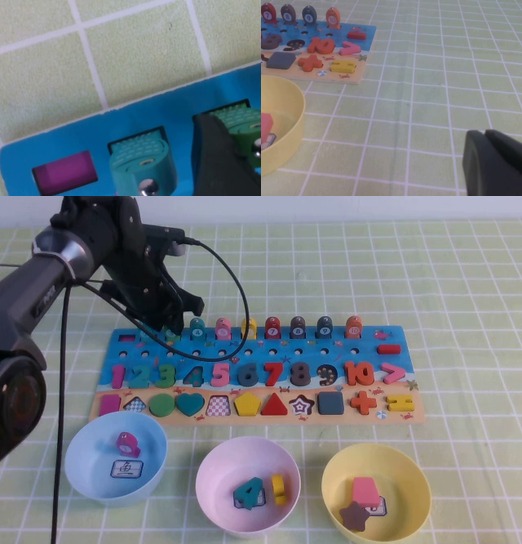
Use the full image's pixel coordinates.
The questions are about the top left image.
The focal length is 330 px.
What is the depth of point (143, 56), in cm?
14.1
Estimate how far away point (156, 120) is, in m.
0.138
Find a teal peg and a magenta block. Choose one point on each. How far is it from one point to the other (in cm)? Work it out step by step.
Teal peg: pixel (141, 169), depth ~ 10.6 cm
Magenta block: pixel (65, 172), depth ~ 13.9 cm
Difference in the image plane ~ 3.3 cm
Depth difference = 13.9 - 10.6 = 3.3 cm
Straight-line distance = sqrt(difference in the image plane**2 + depth difference**2) = sqrt(3.3**2 + 3.3**2) = 4.7 cm
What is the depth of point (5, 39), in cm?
13.9
